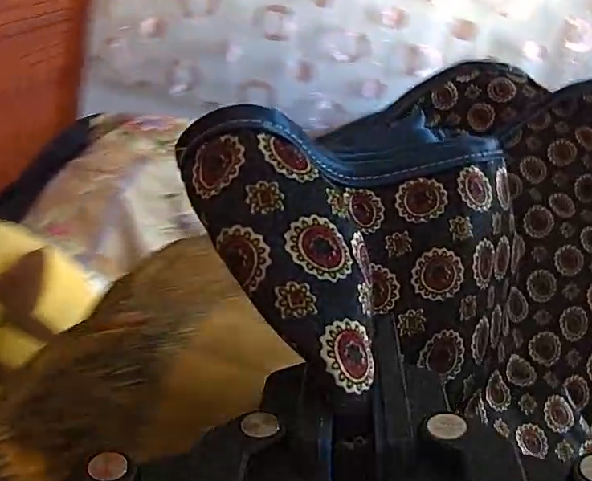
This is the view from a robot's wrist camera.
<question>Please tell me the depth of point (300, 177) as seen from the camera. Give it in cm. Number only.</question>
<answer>11.3</answer>
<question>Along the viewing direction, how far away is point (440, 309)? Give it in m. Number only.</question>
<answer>0.144</answer>
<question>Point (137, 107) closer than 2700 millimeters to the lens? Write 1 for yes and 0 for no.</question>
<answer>1</answer>
